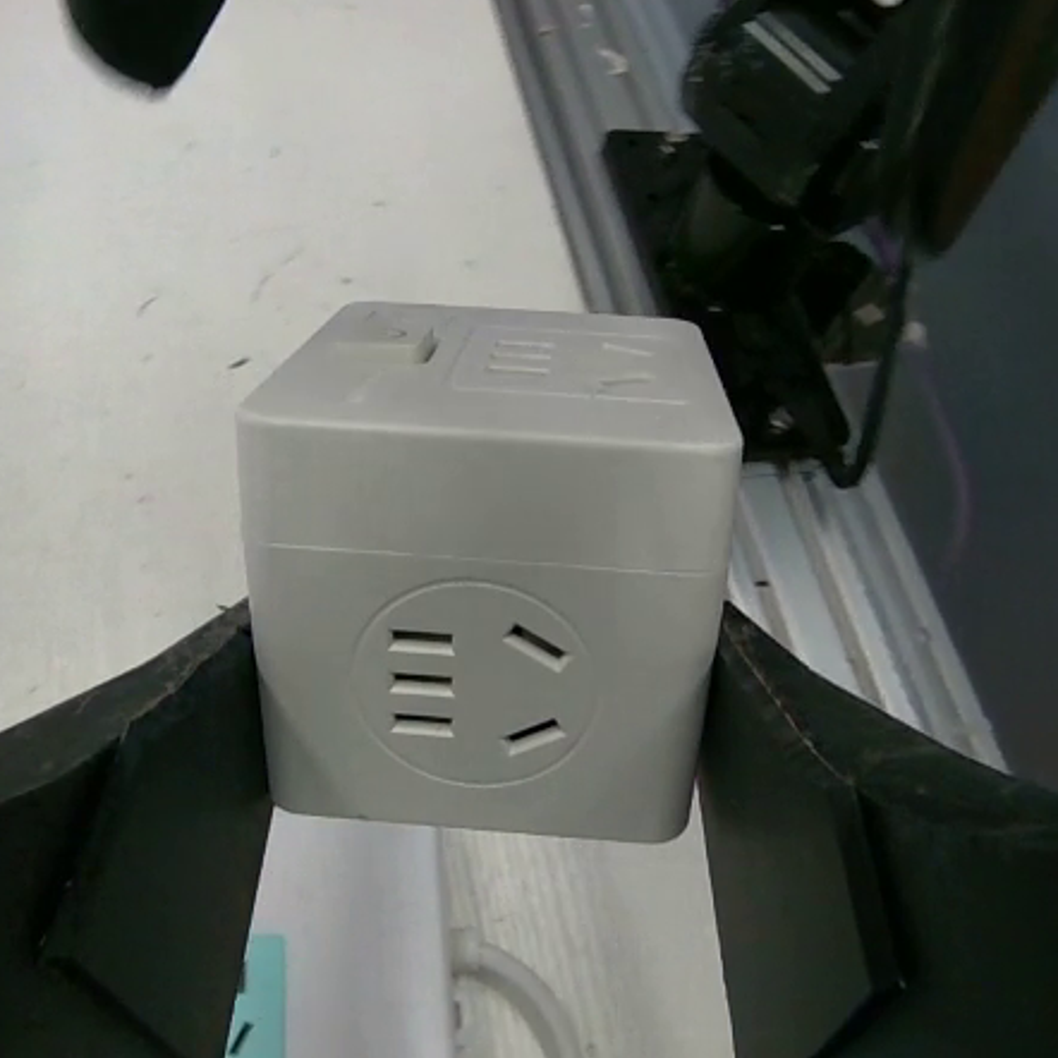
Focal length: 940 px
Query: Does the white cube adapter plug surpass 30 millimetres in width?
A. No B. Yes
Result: B
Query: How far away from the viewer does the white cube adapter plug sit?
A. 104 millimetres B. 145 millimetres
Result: A
